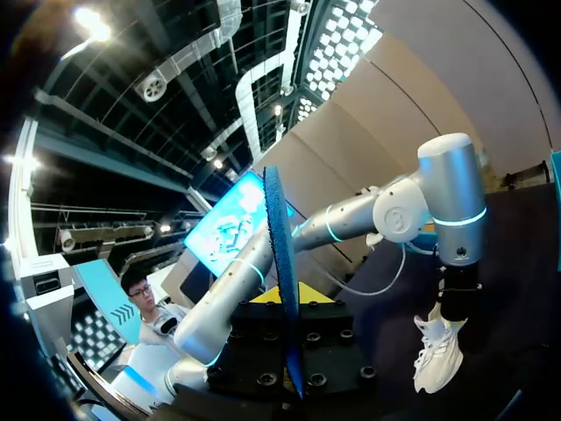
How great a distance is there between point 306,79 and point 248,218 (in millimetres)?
5725

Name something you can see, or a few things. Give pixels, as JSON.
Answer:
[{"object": "insole", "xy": [282, 289]}, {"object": "shoe", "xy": [436, 354]}]

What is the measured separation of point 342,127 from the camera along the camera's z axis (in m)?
2.137

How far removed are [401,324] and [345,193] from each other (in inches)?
71.51

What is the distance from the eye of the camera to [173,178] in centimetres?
550.5

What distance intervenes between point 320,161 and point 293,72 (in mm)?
5111

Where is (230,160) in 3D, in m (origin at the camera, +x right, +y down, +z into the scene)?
(-2.466, -2.212, 6.821)

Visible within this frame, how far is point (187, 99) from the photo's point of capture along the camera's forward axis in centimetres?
360.2

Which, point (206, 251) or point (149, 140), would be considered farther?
point (149, 140)

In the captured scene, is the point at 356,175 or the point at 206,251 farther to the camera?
the point at 356,175

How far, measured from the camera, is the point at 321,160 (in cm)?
211.6

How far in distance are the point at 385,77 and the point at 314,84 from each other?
4504 millimetres

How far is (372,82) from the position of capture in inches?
64.89

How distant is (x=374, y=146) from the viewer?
219.2 centimetres

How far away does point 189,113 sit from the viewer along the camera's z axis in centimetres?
414.7

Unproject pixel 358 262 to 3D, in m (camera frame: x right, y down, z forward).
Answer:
(0.832, 0.601, 2.216)

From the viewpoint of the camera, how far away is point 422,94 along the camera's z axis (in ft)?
4.503

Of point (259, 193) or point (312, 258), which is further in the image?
point (312, 258)
